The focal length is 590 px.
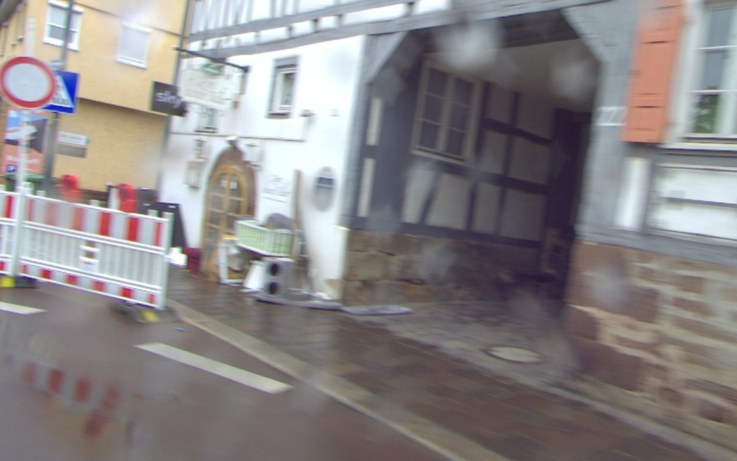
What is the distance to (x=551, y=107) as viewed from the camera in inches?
394

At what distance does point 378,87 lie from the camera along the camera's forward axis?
26.5 ft

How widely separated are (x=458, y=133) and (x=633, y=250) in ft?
15.7

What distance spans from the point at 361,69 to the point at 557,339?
4316mm

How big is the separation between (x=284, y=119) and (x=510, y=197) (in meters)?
3.83

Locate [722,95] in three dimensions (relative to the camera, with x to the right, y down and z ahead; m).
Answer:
(2.87, -1.05, 4.45)

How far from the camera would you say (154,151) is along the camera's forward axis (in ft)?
67.5

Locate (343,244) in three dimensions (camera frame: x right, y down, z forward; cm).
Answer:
(-32, 19, 813)

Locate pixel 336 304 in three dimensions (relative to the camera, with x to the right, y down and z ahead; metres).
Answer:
(-0.41, 0.95, 8.00)

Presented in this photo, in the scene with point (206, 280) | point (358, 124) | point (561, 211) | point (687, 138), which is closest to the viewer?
point (687, 138)

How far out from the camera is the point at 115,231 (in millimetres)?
6822

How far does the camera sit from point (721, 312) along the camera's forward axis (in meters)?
4.24

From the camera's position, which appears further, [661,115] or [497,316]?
[497,316]

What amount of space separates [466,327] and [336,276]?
6.21 feet

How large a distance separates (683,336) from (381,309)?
441 centimetres

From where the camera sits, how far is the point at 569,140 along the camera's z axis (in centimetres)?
1011

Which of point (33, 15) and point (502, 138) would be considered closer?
point (502, 138)

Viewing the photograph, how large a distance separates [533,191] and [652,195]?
5241 millimetres

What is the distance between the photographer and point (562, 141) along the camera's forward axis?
10088mm

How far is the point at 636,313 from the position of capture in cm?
478

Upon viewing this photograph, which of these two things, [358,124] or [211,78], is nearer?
[358,124]

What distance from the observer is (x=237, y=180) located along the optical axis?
10.7 meters

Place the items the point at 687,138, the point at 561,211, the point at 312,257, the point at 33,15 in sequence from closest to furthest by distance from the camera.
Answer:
the point at 687,138 → the point at 312,257 → the point at 561,211 → the point at 33,15
